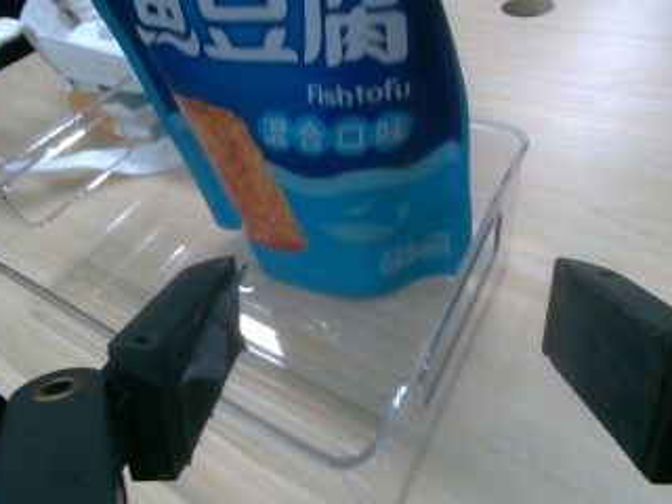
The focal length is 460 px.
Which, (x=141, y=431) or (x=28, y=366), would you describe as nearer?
(x=141, y=431)

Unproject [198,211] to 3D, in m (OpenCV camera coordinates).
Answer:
(-0.097, -0.029, 0.327)

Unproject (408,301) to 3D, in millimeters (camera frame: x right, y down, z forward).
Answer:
(39, 26, 242)

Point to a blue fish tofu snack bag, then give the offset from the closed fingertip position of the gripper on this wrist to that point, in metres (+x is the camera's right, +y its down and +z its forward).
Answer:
(326, 137), offset (-0.016, -0.048, 0.054)

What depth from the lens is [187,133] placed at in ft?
0.764

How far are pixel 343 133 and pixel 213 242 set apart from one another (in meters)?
0.167

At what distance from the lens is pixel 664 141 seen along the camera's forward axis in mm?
283

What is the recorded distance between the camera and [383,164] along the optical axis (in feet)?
0.566

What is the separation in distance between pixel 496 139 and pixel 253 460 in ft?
0.833

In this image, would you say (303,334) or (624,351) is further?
(303,334)

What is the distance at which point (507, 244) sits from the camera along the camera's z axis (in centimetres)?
25.4

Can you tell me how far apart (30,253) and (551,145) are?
374 millimetres

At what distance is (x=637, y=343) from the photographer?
0.072 metres

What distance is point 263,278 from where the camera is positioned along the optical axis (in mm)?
273

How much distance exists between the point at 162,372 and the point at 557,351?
7.8cm

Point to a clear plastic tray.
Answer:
(488, 253)

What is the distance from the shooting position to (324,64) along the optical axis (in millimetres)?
146

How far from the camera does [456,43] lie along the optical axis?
1.361 ft

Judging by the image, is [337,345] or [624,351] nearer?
[624,351]
